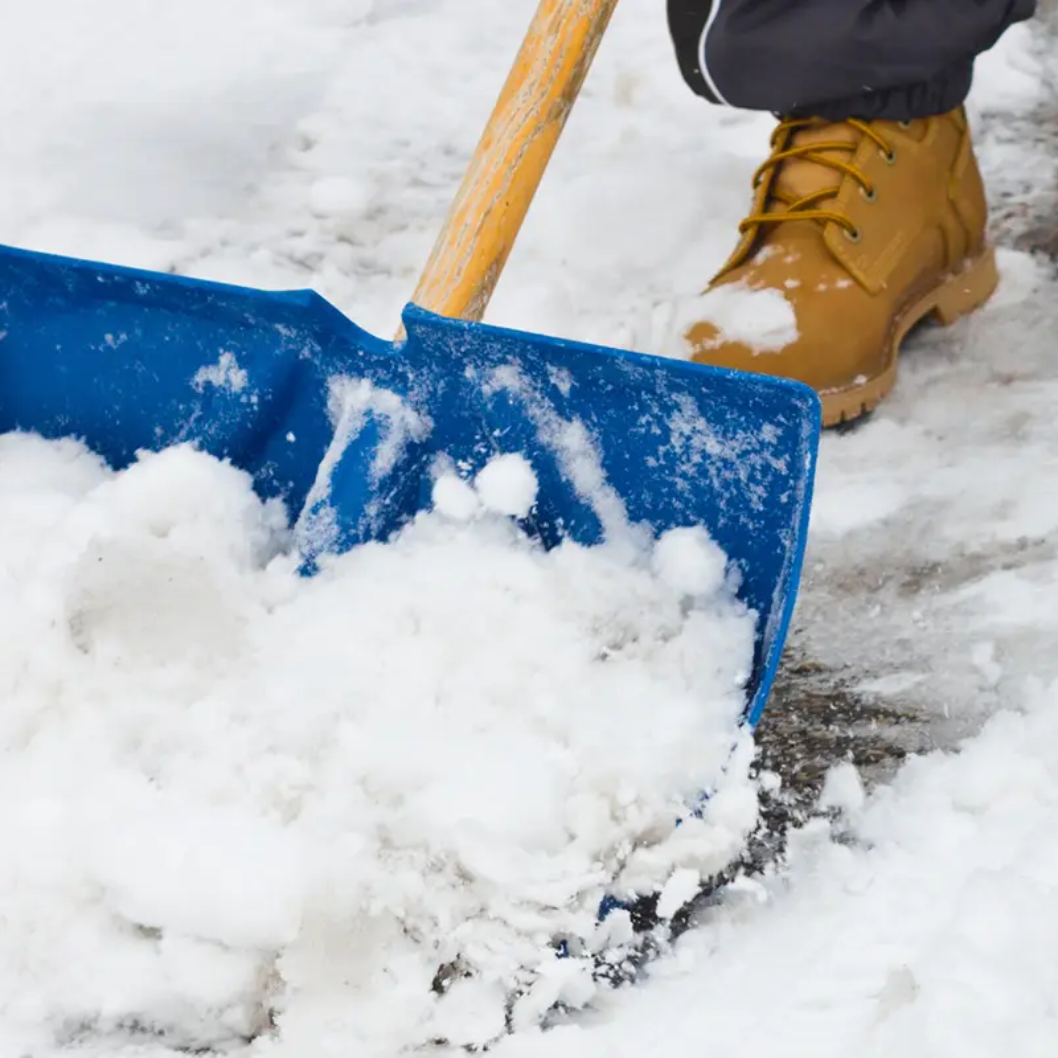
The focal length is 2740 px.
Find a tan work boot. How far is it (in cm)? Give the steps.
Location: (856, 251)
Opposite edges: (767, 373), (960, 110)
Span in pixels = √((960 - 767)² + (373 - 110)²) = 326 px
True span ≈ 23.9 cm
Depth = focal length · true span / span in pixels = 2740 · 23.9 / 326 = 200.9 cm
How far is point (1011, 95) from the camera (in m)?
2.449
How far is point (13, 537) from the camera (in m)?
1.622
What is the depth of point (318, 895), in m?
1.434
